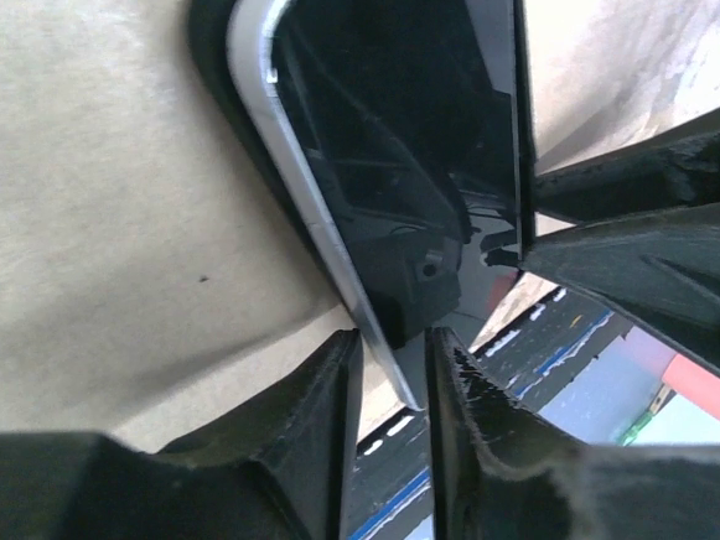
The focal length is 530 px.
Measure how far the phone is from the gripper's fingertips. (Unit: cm)

7.9

